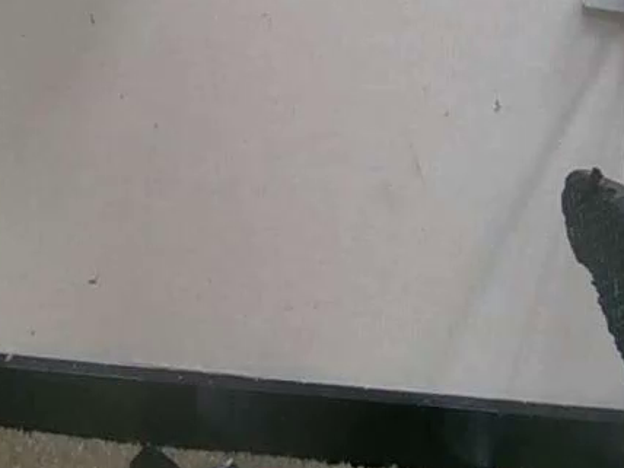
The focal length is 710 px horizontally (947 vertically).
Prompt: Length of the straight line joining the surface at x=327, y=340 and the surface at x=238, y=378, in centimeters?
Response: 8 centimeters

Prompt: distance from the surface at x=257, y=105 to the surface at x=481, y=50, in centimeters?
Response: 15 centimeters

Prompt: How far are the surface at x=57, y=395 and the surface at x=508, y=287 from each other, in centimeters?
Response: 36 centimeters

Prompt: Would the surface at x=35, y=346 be more than 100 centimeters from the camera in this shot? Write 1 for yes and 0 for no.
Response: 0

Prompt: What distance separates the surface at x=481, y=50 from the camera, in centimeters?
Response: 48 centimeters

Prompt: What's the z-distance of the surface at x=327, y=340 from the camera, in centimeters?
Response: 56 centimeters

